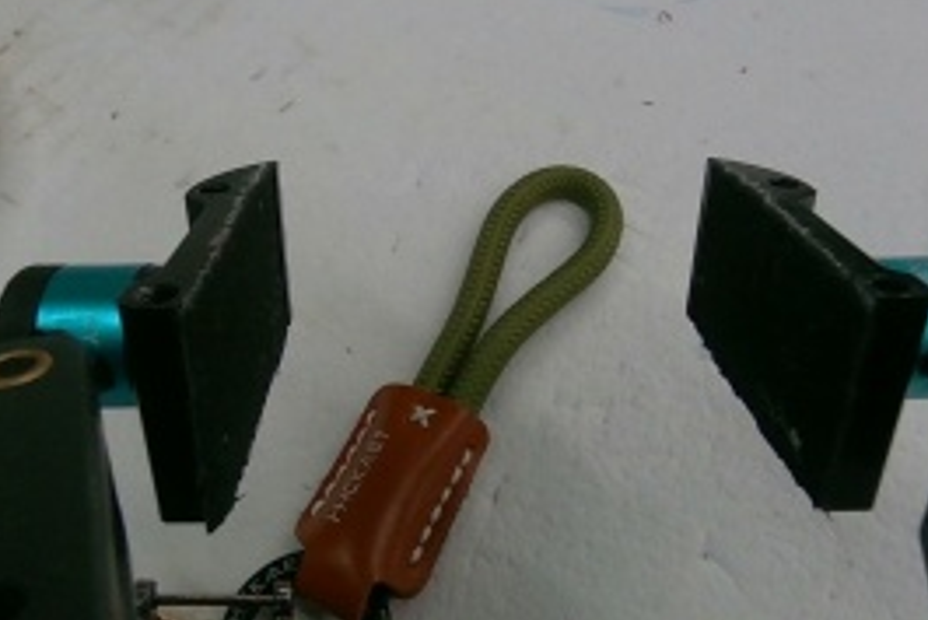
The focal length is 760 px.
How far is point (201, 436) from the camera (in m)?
0.08
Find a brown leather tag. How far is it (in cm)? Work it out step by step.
Location: (376, 516)
Edges: (328, 608), (452, 400)
Span in the image = sqrt((452 - 328)^2 + (608 - 400)^2) = 242 px
Physical span ≈ 3.8 cm
Depth = focal length * physical span / span in the image = 760 * 3.8 / 242 = 11.9 cm
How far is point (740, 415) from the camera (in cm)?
14.4
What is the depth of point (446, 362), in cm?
14.5
